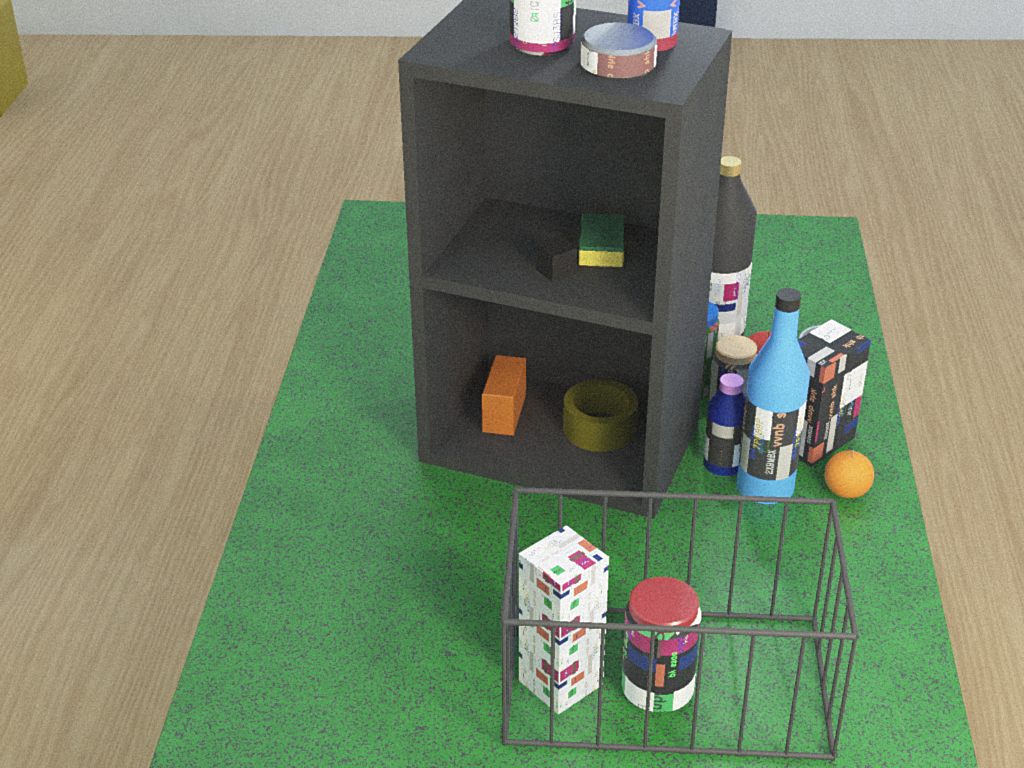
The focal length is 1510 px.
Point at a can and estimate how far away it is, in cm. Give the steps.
Position in the image: (618, 51)
Opposite edges: (580, 51), (656, 51)
Size in pixels = 656 - 580 = 76 px
Actual size ~ 8.4 cm
Distance from the camera = focal length * actual size / size in pixels = 1510 * 8.4 / 76 = 166.9 cm
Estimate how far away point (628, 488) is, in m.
1.975
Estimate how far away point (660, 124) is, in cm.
187.6
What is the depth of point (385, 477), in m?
2.023
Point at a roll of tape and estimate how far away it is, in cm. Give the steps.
Position in the image: (596, 427)
Opposite edges: (564, 413), (636, 417)
Size in pixels = sqrt((636 - 564)**2 + (417 - 413)**2) = 72 px
Actual size ~ 9.7 cm
Distance from the camera = focal length * actual size / size in pixels = 1510 * 9.7 / 72 = 203.4 cm
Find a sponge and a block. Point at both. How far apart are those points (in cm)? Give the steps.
Sponge: pixel (602, 240), depth ~ 188.2 cm
Block: pixel (504, 395), depth ~ 203.1 cm
Gap in the image plane ~ 23.0 cm
Depth gap = 203.1 - 188.2 = 14.9 cm
Total distance = sqrt(gap in the image plane**2 + depth gap**2) = sqrt(23.0**2 + 14.9**2) = 27.4 cm
